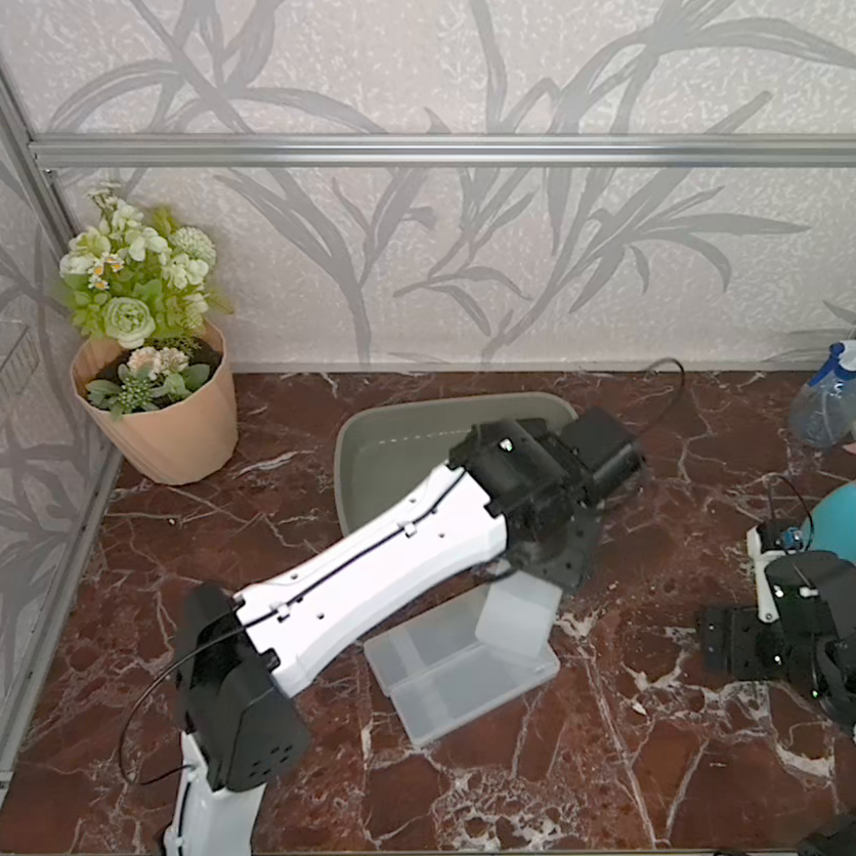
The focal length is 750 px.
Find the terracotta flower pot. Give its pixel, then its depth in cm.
(178, 442), 97.9 cm
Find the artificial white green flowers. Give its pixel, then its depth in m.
(137, 287), 0.924 m
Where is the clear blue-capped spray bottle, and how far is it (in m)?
(822, 414), 1.164 m
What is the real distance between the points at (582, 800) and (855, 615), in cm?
39.7
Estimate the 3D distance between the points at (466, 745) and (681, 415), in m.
0.61
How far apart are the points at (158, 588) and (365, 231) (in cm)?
56.6
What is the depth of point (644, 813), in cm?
81.2
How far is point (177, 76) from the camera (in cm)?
90.8
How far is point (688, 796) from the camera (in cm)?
82.2
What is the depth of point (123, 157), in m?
0.96
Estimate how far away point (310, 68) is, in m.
0.90
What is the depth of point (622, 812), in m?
0.81
